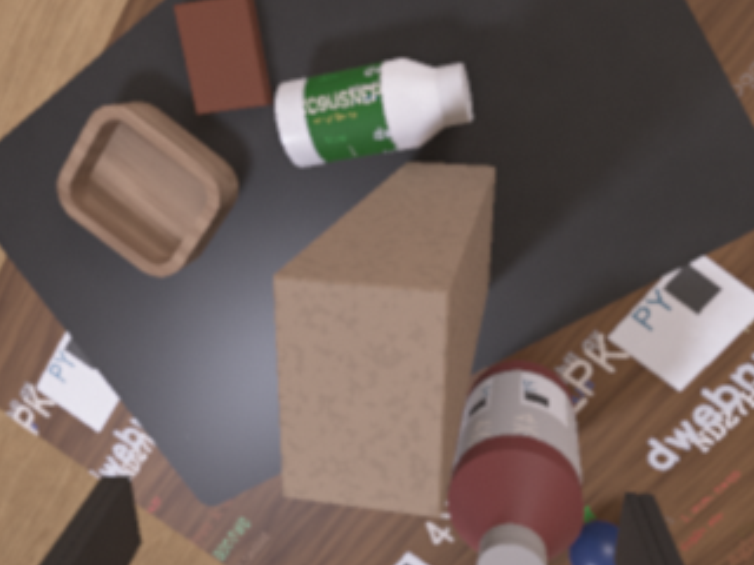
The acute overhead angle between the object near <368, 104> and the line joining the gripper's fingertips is 12 degrees.
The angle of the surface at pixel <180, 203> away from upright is 90 degrees.
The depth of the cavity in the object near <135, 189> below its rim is 0.018 meters.
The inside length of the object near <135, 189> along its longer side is 0.075 meters.
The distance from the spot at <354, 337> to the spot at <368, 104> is 0.175 meters.
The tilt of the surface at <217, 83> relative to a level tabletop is 0 degrees.
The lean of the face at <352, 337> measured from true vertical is 90 degrees.
